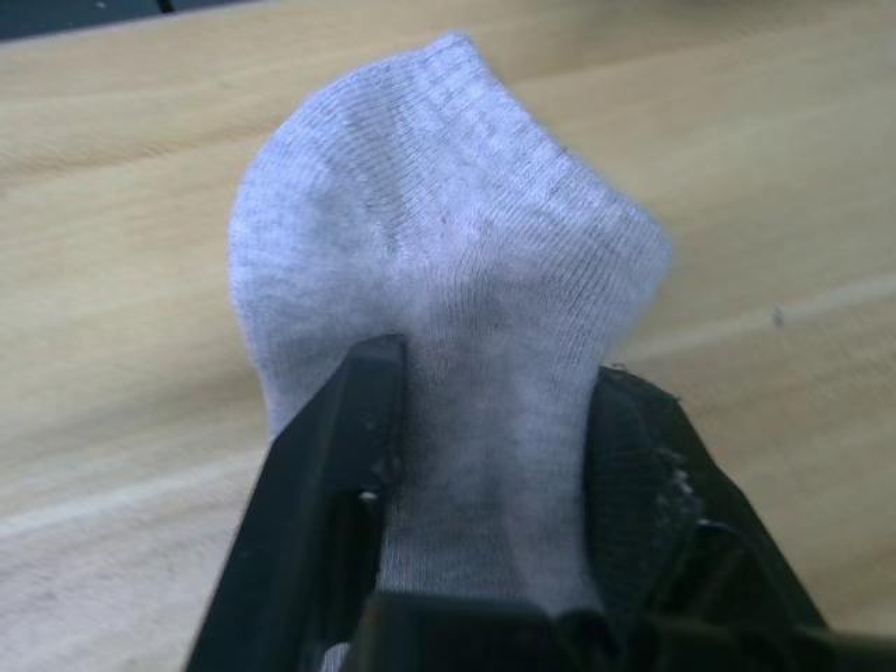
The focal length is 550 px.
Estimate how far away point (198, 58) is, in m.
0.126
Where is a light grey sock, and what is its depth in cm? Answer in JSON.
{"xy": [412, 206], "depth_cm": 10.4}
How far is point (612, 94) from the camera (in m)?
0.127
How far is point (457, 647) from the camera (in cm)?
5.1
